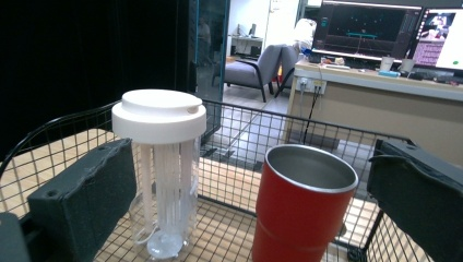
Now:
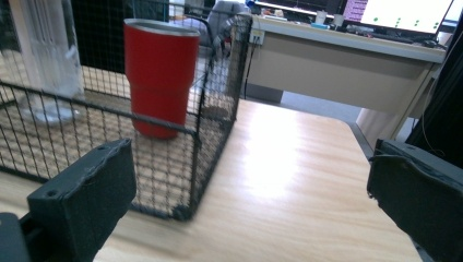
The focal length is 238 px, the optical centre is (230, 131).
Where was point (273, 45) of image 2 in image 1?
[336, 94]
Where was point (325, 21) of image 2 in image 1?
[392, 66]
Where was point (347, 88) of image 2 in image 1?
[426, 141]
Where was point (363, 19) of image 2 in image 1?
[438, 62]
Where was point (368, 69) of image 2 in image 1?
[454, 120]
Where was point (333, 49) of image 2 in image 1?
[407, 99]
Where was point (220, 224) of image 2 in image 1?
out of view
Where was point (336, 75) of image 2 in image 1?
[412, 126]
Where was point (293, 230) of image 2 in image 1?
out of view
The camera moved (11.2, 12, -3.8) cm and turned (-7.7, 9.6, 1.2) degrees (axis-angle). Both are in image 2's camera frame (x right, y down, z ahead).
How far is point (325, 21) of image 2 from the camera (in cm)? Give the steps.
Same point in image 1: (392, 66)
Lens distortion: small
Corrected for the turn = (392, 66) rotated by (7.7, -9.6, -1.2) degrees = (343, 35)
Parallax in x = 343 - 325 = 18 px
Pixels from centre = 343 - 230 = 113 px
Depth = (focal length × move right - pixels from centre × move ahead) / parallax = (238 × 11.2 - 113 × (-3.8)) / 18 = (2665.6 - (-429.4)) / 18 = 3095 / 18 = 171.9 cm
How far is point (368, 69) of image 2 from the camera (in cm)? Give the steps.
Same point in image 1: (454, 120)
Lens distortion: small
Corrected for the turn = (454, 120) rotated by (7.7, -9.6, -1.2) degrees = (391, 87)
Parallax in x = 391 - 368 = 23 px
Pixels from centre = 391 - 230 = 161 px
Depth = (focal length × move right - pixels from centre × move ahead) / parallax = (238 × 11.2 - 161 × (-3.8)) / 23 = (2665.6 - (-611.8)) / 23 = 3277.4 / 23 = 142.5 cm
